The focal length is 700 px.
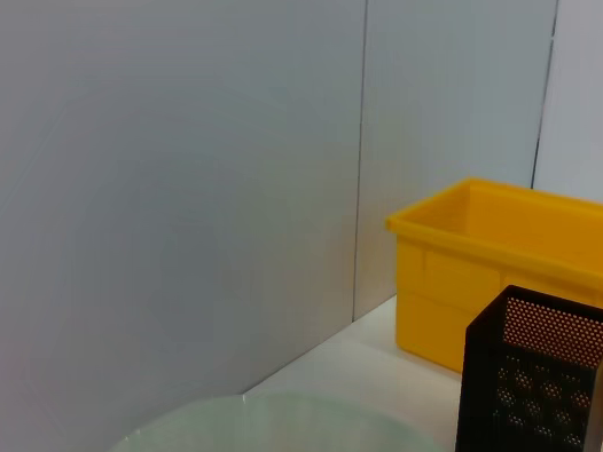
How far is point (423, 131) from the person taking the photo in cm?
65.4

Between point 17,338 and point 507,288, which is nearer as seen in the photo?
point 17,338

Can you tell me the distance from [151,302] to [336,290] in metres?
0.21

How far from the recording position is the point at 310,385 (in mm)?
543

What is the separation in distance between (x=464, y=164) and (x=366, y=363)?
27.3 centimetres

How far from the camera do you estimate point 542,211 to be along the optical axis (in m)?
0.60

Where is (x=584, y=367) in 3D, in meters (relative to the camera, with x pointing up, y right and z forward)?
(-0.074, 0.147, 0.374)

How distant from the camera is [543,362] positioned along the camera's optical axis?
1.266ft

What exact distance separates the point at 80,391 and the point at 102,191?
0.391 ft

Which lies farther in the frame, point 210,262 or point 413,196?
point 413,196

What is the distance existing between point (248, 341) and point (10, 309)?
0.20m

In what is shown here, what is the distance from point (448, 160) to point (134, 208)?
39.7 cm

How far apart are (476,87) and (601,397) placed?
0.40m

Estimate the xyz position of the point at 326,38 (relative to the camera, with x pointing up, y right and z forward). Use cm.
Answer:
(13.7, 1.8, 50.7)

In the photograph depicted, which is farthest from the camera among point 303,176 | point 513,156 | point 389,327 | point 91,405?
point 513,156

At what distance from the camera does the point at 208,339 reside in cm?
48.2

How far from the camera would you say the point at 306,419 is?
16.84 inches

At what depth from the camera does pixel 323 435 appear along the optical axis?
0.42 metres

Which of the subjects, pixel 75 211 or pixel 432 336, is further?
pixel 432 336

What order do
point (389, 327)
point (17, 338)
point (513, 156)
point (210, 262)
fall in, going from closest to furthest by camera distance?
1. point (17, 338)
2. point (210, 262)
3. point (389, 327)
4. point (513, 156)

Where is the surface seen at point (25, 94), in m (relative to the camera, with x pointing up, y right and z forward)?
(0.063, -0.132, 0.332)

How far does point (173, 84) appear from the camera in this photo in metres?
0.40

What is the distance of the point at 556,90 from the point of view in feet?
2.86
